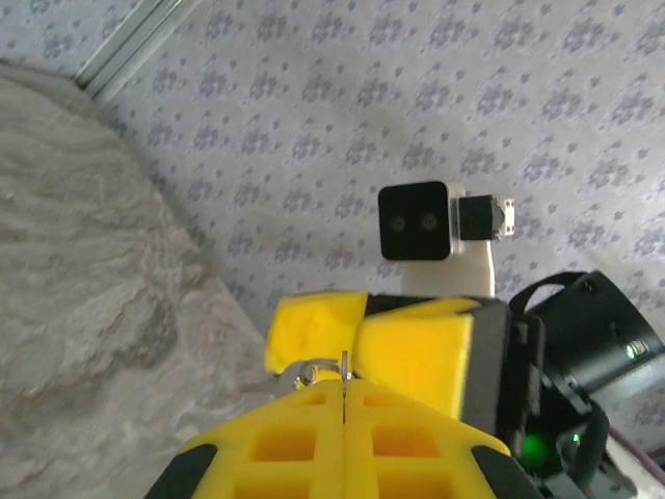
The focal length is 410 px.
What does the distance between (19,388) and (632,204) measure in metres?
0.730

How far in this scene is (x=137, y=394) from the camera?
16.47 inches

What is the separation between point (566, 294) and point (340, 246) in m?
0.450

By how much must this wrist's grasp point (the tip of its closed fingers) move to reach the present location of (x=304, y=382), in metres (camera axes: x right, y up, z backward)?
(-0.014, -0.016, -0.063)

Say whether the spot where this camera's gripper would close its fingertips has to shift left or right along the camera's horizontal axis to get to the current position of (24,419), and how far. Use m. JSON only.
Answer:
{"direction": "left", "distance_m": 0.254}

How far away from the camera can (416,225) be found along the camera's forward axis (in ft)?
0.706

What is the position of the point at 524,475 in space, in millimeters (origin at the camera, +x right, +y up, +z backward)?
(26, -31, -55)

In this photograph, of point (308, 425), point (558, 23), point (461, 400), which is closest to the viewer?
point (308, 425)

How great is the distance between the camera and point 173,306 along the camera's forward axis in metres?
0.532

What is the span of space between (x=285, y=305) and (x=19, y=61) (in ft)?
2.153

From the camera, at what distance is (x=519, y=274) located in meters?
0.612

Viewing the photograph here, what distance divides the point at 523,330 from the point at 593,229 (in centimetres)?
48.8

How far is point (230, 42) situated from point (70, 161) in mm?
300

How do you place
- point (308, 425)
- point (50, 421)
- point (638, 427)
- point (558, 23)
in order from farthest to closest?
point (638, 427), point (558, 23), point (50, 421), point (308, 425)

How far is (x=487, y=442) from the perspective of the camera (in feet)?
0.208

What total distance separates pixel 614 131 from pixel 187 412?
25.57 inches

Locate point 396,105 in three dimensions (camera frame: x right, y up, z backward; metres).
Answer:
(0.087, 0.215, -0.604)

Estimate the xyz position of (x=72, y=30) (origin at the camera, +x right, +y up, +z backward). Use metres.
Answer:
(-0.384, 0.318, -0.583)

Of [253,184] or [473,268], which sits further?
[253,184]

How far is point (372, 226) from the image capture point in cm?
64.8

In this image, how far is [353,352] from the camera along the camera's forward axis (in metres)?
0.124

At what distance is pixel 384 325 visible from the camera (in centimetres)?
12.5

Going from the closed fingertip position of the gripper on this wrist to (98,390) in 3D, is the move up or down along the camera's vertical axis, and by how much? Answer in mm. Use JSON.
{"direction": "down", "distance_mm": 99}

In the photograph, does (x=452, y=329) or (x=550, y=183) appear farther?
(x=550, y=183)

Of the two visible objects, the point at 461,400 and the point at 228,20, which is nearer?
the point at 461,400

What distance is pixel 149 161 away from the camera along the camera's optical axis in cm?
71.2

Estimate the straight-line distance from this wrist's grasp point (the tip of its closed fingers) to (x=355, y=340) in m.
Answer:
0.033
